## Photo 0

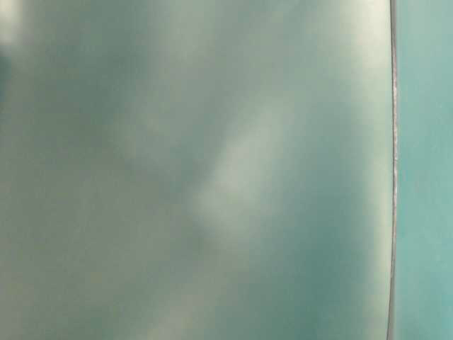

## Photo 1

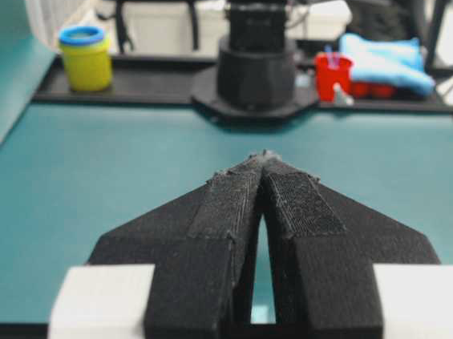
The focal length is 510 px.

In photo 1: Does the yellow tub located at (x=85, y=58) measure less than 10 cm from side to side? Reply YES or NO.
YES.
